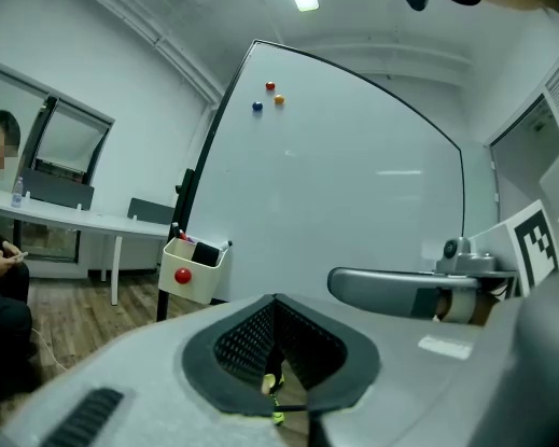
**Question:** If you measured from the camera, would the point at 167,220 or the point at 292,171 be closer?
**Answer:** point at 292,171

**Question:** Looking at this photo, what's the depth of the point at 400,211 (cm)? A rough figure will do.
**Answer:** 48

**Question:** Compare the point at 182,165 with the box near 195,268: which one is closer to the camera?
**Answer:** box near 195,268

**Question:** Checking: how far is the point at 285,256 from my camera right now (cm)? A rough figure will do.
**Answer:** 41

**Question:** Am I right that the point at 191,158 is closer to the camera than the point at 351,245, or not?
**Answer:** No

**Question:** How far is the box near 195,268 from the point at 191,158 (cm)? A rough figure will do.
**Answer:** 237

